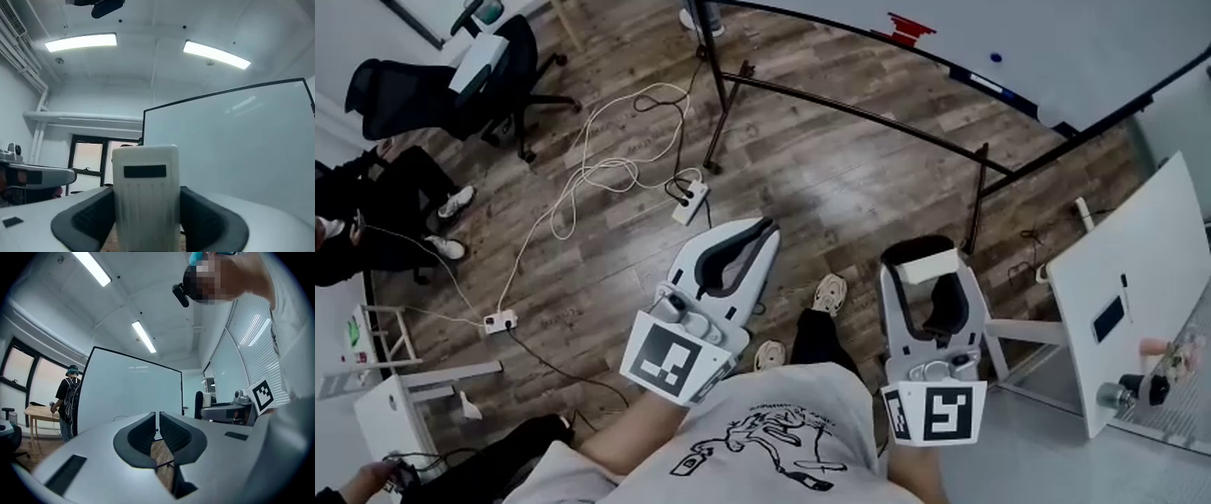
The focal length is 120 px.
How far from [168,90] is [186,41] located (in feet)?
4.44

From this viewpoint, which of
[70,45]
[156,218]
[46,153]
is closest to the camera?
[156,218]

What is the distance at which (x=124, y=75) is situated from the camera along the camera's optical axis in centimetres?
252.6

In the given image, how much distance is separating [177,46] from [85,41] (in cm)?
154.3

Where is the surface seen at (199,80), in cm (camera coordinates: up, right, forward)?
(110.2, 105.3, 271.7)

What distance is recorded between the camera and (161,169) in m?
0.08

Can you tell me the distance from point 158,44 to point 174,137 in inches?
68.60

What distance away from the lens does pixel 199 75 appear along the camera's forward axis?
2.56 metres

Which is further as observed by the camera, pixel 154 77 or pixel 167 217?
pixel 154 77

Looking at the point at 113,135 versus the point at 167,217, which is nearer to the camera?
the point at 167,217

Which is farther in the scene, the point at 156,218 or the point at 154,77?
the point at 154,77

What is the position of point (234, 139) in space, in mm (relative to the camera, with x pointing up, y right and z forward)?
(-69, 420, 575)

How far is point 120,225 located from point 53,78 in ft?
11.92

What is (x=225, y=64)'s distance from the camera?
2203mm

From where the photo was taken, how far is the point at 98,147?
244.0 cm

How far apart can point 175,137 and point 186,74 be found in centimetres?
225.3

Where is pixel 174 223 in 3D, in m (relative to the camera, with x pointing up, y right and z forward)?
(-0.074, 0.015, 0.073)

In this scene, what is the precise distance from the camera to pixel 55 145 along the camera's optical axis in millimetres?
2057

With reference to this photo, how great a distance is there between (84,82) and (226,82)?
353.6cm

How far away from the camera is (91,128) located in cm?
235.2

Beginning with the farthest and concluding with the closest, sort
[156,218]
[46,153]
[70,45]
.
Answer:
1. [46,153]
2. [70,45]
3. [156,218]

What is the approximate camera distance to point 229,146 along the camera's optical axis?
1.895ft

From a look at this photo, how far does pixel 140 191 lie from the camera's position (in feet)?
0.25
